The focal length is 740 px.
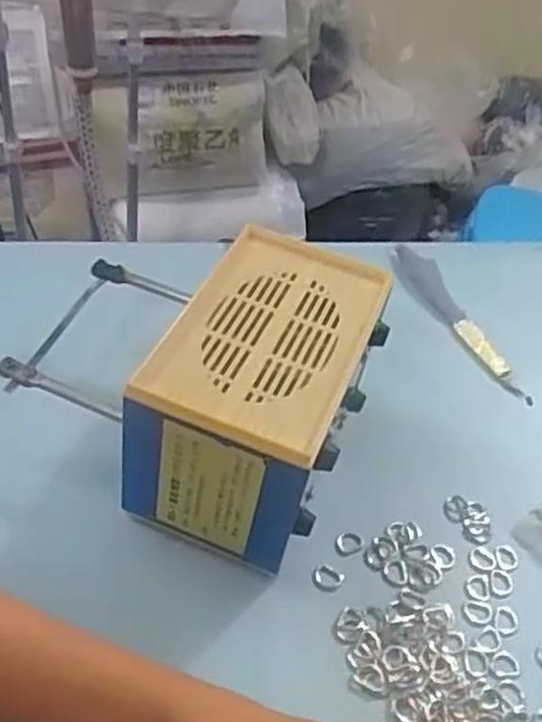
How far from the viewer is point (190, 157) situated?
4.561ft

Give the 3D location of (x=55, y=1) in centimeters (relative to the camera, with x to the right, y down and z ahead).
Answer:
(-29.5, -49.1, 103.6)

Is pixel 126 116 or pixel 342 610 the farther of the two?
pixel 126 116

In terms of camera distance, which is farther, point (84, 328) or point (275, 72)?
point (275, 72)

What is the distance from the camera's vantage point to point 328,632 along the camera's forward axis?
1.451ft

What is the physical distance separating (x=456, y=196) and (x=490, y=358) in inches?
50.67

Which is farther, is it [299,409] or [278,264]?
[278,264]

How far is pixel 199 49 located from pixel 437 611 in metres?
1.075

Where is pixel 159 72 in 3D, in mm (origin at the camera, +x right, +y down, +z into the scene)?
(-190, -491, 1287)

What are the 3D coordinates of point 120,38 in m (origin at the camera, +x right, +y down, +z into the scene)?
(-0.232, -0.495, 1.163)

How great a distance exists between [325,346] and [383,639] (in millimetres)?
182

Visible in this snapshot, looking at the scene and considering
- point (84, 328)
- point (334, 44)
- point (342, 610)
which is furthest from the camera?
point (334, 44)

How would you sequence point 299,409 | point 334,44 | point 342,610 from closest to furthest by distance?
point 299,409
point 342,610
point 334,44

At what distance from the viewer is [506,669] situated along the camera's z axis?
0.443 meters

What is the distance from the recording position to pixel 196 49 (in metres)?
1.260

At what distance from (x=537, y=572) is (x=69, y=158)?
1.162 meters

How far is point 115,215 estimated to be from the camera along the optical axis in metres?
1.401

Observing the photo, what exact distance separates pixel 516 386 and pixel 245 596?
304 millimetres

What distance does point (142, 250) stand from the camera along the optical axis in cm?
69.3

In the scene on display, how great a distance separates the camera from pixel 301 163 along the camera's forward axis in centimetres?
153.4

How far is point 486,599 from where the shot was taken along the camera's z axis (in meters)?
0.473

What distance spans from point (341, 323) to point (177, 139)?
3.205 feet

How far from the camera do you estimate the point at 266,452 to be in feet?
1.252
